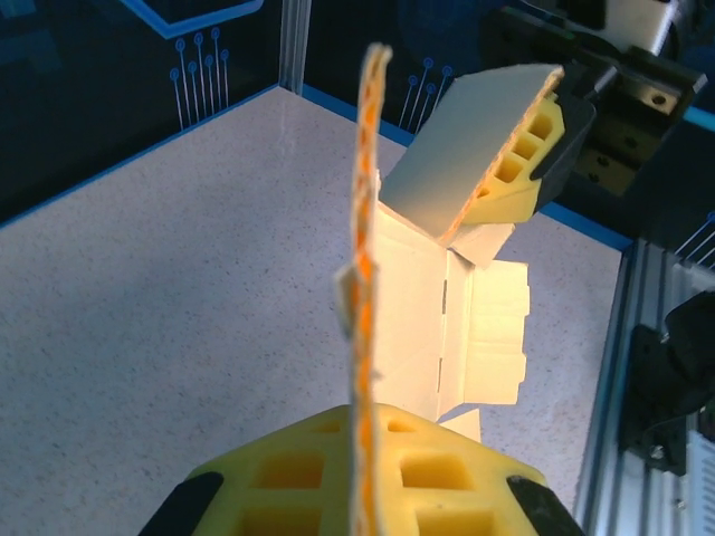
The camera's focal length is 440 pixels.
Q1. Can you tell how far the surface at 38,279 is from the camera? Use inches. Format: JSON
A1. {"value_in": 19.0}

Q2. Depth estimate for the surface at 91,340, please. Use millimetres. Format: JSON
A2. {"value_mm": 448}

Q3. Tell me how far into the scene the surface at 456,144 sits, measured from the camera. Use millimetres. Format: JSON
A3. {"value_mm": 206}

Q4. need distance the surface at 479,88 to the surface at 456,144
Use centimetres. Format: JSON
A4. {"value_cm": 3.1}

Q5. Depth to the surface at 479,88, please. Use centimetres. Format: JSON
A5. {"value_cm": 21.0}

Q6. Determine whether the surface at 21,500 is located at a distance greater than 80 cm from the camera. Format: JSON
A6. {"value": false}

